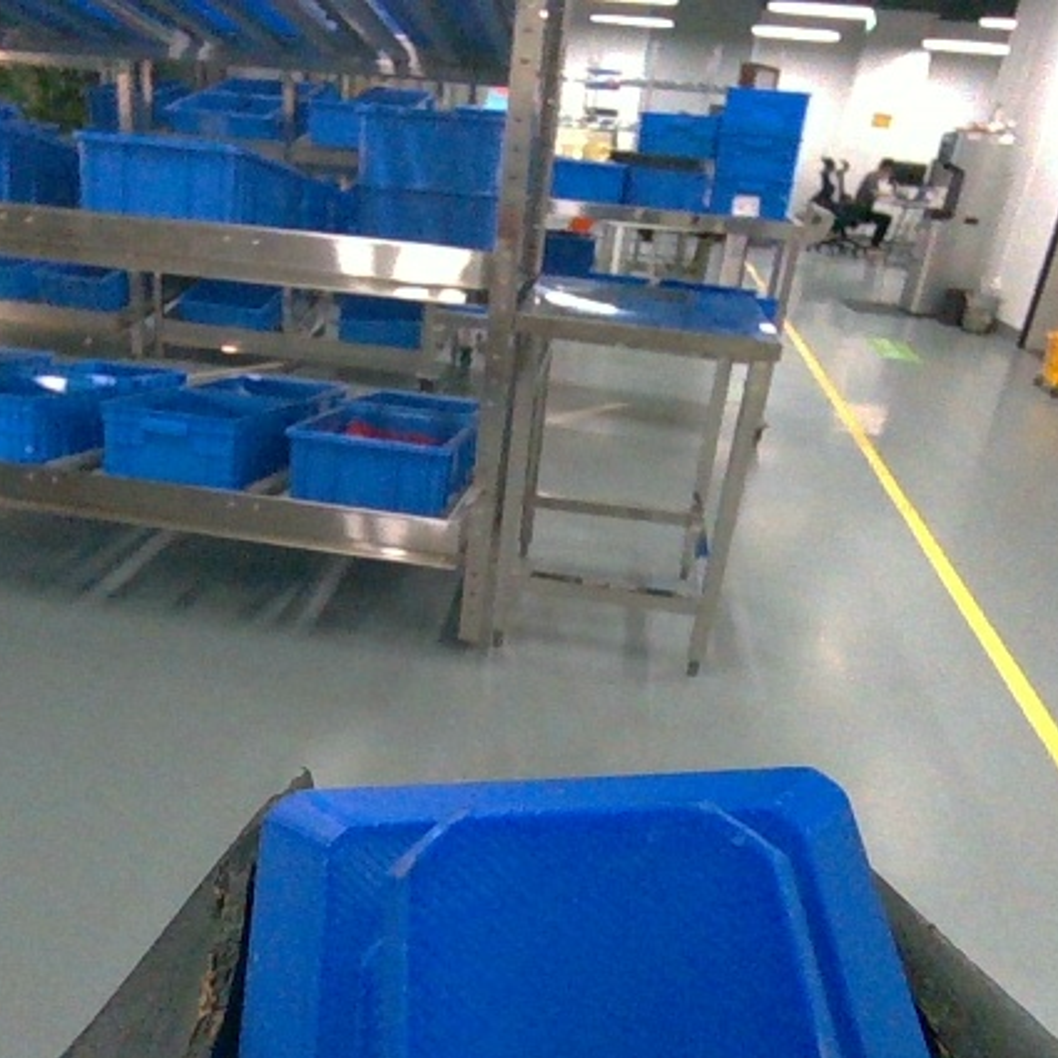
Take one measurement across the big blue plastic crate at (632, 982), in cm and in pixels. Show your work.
Real size ≈ 4.5 cm
Endpoints: (247, 982), (904, 982)
Apparent size = 904 - 247 = 657 px
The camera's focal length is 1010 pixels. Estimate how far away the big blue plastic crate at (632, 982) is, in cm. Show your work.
Distance = focal length · real size / apparent size = 1010 · 4.5 / 657 = 6.9 cm
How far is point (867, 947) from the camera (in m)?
0.069
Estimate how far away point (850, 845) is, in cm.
7.3
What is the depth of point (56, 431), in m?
2.251
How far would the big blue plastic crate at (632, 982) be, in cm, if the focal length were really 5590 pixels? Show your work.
Distance = focal length · real size / apparent size = 5590 · 4.5 / 657 = 38.3 cm
